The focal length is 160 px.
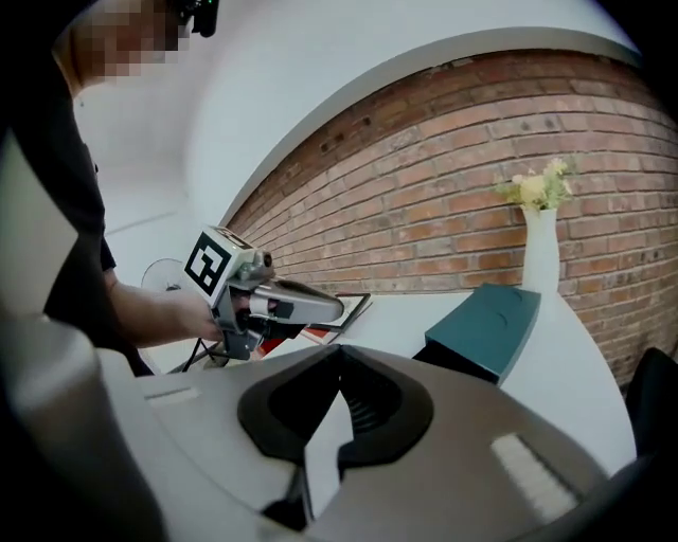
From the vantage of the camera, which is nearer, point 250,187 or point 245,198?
point 250,187

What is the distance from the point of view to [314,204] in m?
0.671

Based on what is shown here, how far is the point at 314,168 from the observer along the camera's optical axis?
23.69 inches

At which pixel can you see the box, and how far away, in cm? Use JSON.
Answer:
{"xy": [486, 327], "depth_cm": 21.5}

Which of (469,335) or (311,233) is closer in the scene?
(469,335)

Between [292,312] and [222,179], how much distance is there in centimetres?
117.9

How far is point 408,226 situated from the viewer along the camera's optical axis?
48.4cm

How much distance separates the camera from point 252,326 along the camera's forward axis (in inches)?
7.08

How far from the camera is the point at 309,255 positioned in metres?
0.801

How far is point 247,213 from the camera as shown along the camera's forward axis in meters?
1.041

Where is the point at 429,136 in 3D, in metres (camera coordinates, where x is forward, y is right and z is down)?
(0.347, 0.247, -0.377)

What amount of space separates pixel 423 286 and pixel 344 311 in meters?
0.285

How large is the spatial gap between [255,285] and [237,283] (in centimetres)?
1.9

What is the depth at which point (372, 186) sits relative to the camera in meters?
0.503

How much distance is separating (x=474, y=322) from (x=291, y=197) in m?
0.831

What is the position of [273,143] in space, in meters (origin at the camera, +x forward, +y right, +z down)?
(0.489, -0.264, -0.473)

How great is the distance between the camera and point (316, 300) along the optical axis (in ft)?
0.559

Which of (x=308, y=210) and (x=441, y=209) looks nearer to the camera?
(x=441, y=209)
